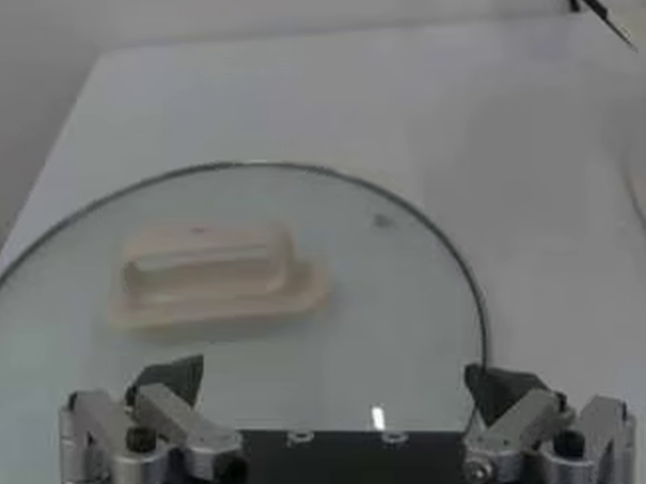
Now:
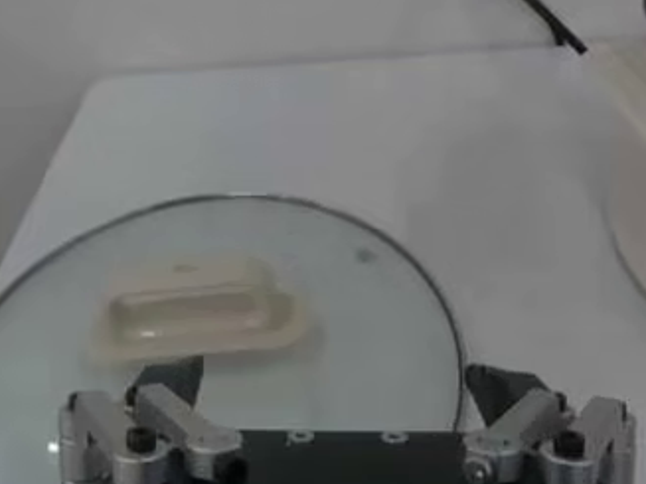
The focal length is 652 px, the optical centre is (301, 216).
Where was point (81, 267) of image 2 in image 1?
[93, 235]
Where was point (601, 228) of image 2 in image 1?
[622, 191]
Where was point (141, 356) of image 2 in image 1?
[158, 322]
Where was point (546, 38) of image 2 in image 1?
[563, 6]
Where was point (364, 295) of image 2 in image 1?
[382, 259]
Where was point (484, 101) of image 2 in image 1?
[499, 67]
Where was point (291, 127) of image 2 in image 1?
[302, 95]
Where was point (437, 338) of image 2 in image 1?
[458, 302]
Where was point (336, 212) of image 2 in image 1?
[352, 178]
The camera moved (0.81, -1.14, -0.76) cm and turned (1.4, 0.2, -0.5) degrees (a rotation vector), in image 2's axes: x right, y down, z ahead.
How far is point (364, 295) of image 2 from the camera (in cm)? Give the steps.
Same point in image 1: (382, 259)
Lens distortion: small
Corrected for the turn = (382, 259) rotated by (-1.4, -0.2, 0.5) degrees = (379, 276)
Disparity in y = 276 − 295 = -19 px
Pixels from centre = 276 − 216 = 60 px
Depth = (focal length × move down − pixels from centre × move ahead) ÷ disparity = (652 × (-1.14) − 60 × (-0.76)) ÷ (-19) = (-743.28 − (-45.6)) ÷ (-19) = -697.68 ÷ (-19) = 36.7 cm
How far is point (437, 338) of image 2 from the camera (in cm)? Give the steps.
Same point in image 1: (458, 302)
Lens distortion: small
Corrected for the turn = (458, 302) rotated by (-1.4, -0.2, 0.5) degrees = (455, 320)
Disparity in x = 455 − 437 = 18 px
Pixels from centre = 455 − 301 = 154 px
Depth = (focal length × move right − pixels from centre × move ahead) ÷ disparity = (652 × 0.81 − 154 × (-0.76)) ÷ 18 = (528.12 − (-117.04)) ÷ 18 = 645.16 ÷ 18 = 35.8 cm
